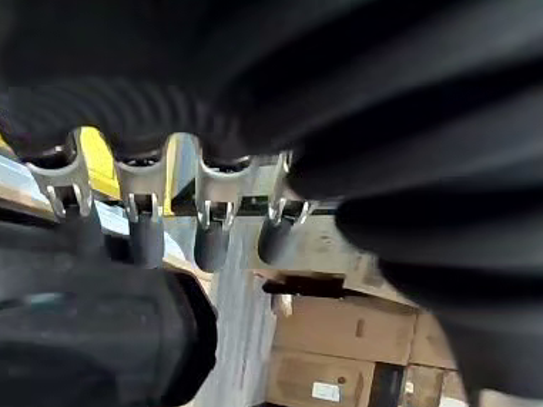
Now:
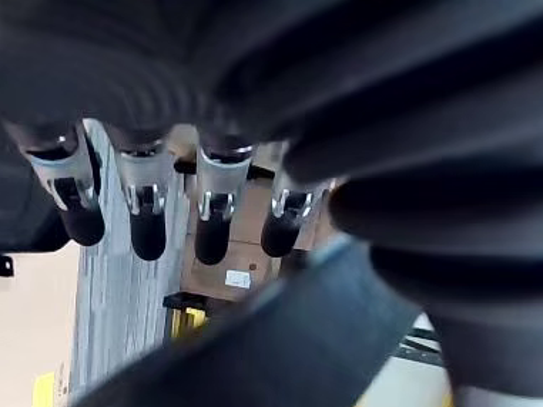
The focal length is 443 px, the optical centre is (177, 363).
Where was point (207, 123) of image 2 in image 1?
on the gripper
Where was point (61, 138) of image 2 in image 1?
on the gripper
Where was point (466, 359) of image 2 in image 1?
on the gripper
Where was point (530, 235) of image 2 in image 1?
on the gripper
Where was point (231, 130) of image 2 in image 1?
on the gripper
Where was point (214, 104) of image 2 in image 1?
on the gripper
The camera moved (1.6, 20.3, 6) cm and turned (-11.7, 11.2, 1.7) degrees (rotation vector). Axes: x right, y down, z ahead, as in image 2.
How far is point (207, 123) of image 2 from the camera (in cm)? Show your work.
Same point in image 1: it moves with the camera, so can't triangulate
Depth by eye: about 6.5 cm
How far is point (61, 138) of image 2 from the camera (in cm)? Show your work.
Same point in image 1: it moves with the camera, so can't triangulate
Depth by eye: about 10.9 cm
